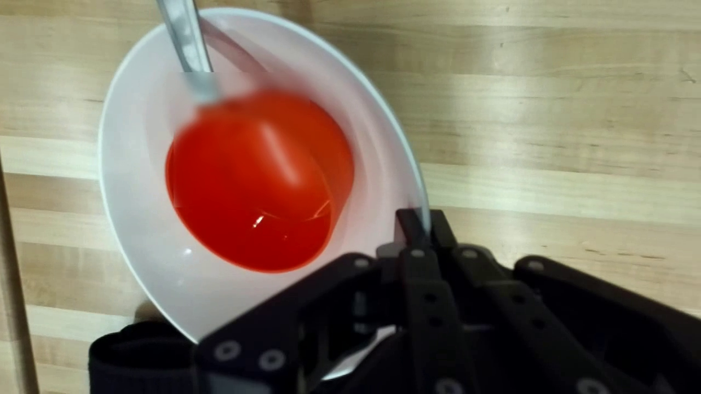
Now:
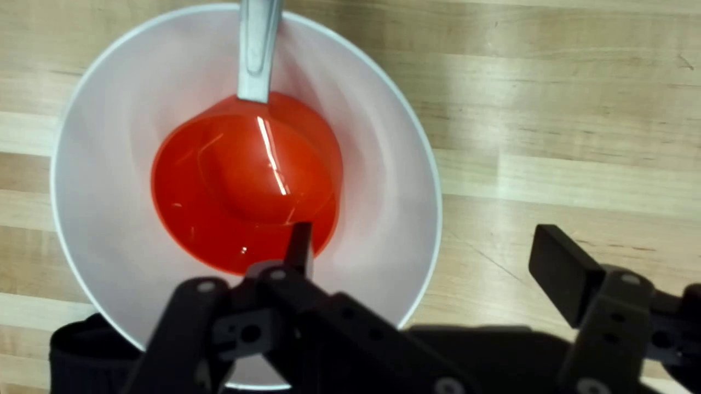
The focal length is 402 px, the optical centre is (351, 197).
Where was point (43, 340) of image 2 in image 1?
[81, 351]
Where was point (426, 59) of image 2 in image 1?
[435, 80]
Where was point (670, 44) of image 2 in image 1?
[671, 59]
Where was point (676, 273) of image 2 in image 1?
[684, 280]
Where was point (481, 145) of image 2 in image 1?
[490, 160]
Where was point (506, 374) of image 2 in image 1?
on the gripper
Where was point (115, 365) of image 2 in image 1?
[150, 374]
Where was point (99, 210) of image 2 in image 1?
[134, 231]
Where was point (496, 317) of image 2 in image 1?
hidden
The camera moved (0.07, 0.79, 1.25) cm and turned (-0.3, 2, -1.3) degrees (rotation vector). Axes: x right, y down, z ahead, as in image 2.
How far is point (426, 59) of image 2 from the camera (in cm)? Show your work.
Match in image 1: (435, 80)
Lens distortion: small
Corrected for the turn = (435, 80) rotated by (0.3, -2, 1.3) degrees = (423, 80)
Disparity in y = 80 - 59 = 21 px
Pixels from centre = 80 - 197 = -117 px
Depth = (focal length * move down - pixels from centre * move ahead) / disparity = (402 * 0.79 - (-117) * 1.25) / 21 = (317.58 - (-146.25)) / 21 = 463.83 / 21 = 22.1 cm
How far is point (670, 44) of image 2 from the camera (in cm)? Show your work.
Match in image 1: (671, 59)
Lens distortion: small
Corrected for the turn = (671, 59) rotated by (0.3, -2, 1.3) degrees = (652, 67)
Disparity in y = 67 - 44 = 23 px
Pixels from centre = 67 - 197 = -130 px
Depth = (focal length * move down - pixels from centre * move ahead) / disparity = (402 * 0.79 - (-130) * 1.25) / 23 = (317.58 - (-162.5)) / 23 = 480.08 / 23 = 20.9 cm
